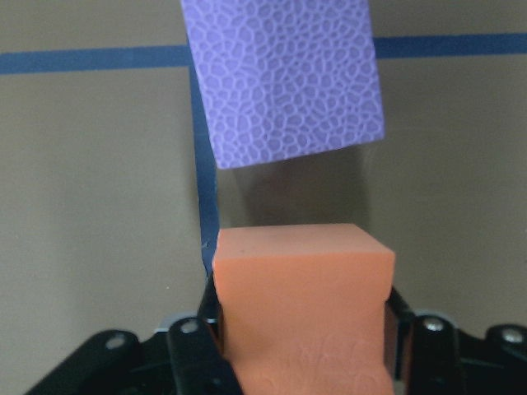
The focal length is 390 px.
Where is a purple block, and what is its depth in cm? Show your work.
Pixel: (286, 67)
Edge pixels: (199, 85), (374, 56)
Size in the image = sqrt((374 - 199)^2 + (85 - 56)^2) = 177 px
True size: about 5.7 cm
Depth = focal length * true size / size in the image = 390 * 5.7 / 177 = 12.6 cm
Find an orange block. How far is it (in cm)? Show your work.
Pixel: (302, 290)
Edge pixels: (223, 309), (383, 309)
Size in the image = 383 - 223 = 160 px
True size: about 5.4 cm
Depth = focal length * true size / size in the image = 390 * 5.4 / 160 = 13.2 cm
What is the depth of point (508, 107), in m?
0.193
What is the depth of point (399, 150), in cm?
19.6
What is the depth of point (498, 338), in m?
0.102
